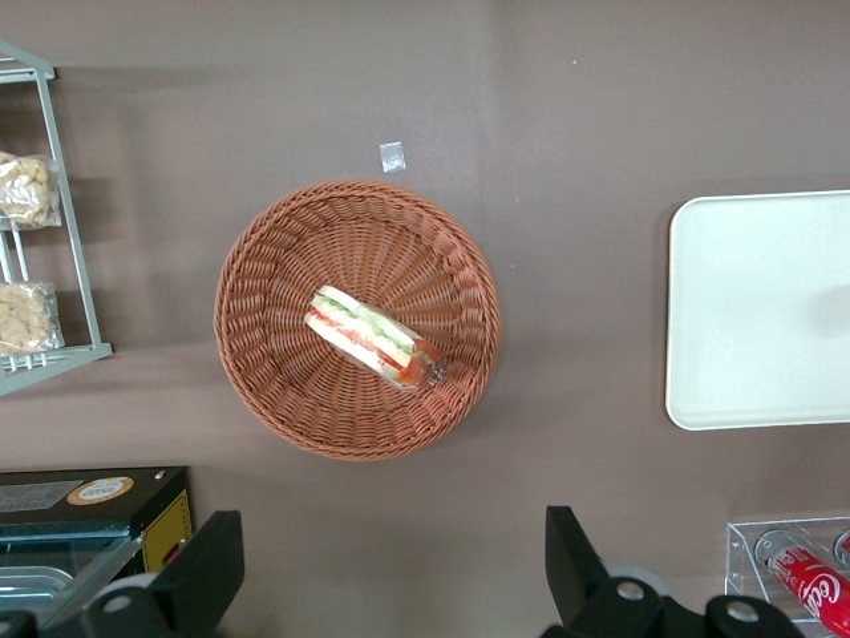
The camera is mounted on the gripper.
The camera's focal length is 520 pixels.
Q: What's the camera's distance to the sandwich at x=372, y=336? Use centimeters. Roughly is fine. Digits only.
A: 49
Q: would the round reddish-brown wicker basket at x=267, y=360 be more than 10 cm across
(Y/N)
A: Y
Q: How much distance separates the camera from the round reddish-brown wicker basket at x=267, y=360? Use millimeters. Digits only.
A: 576
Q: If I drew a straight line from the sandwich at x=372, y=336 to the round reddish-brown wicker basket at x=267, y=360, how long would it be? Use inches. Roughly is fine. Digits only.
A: 6
